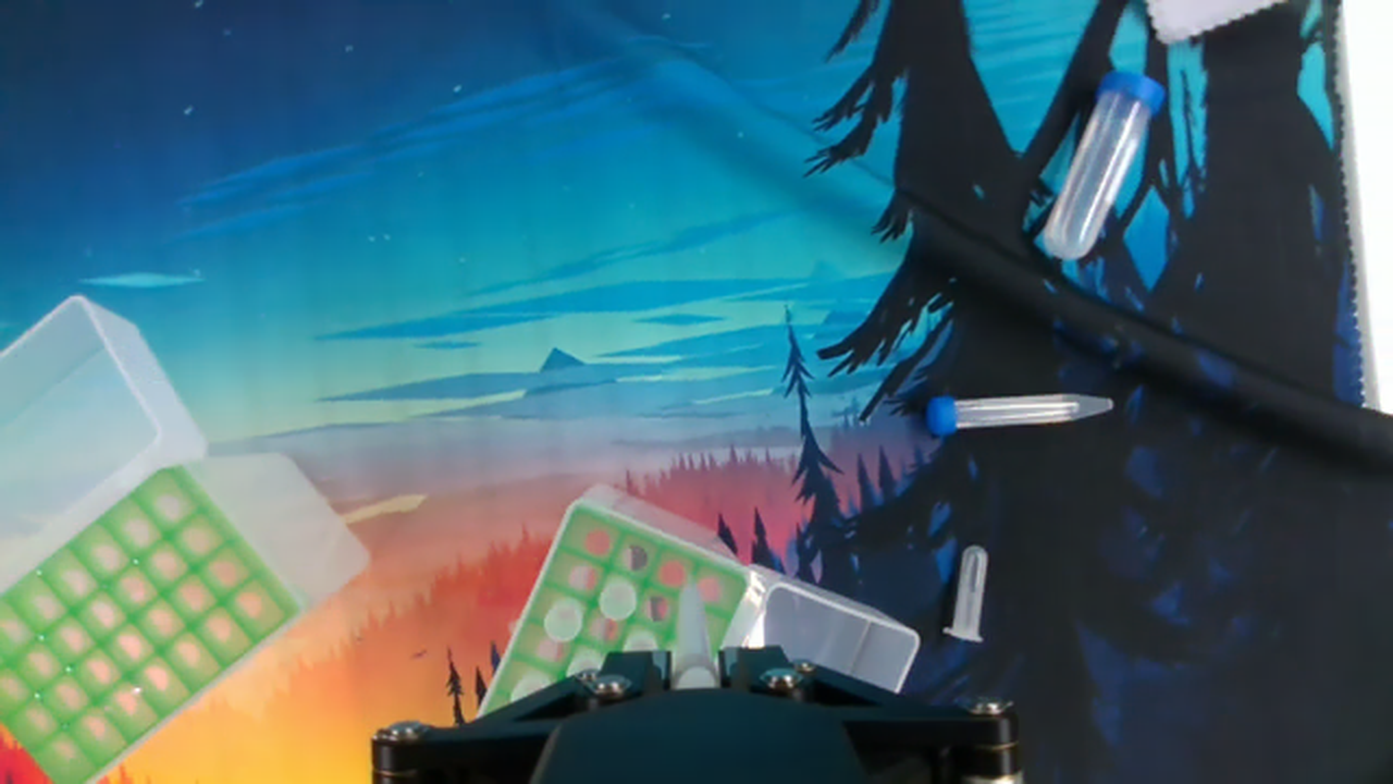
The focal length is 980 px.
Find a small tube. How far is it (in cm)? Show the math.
Location: (1128, 94)
Endpoints: (1054, 255), (1141, 75)
Apparent span = √((1141 - 1054)² + (255 - 75)²) = 200 px
Actual span ≈ 10.8 cm
Distance = focal length · actual span / apparent span = 980 · 10.8 / 200 = 52.9 cm
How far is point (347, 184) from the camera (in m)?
0.551
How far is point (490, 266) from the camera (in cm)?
55.6
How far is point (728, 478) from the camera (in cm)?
56.6
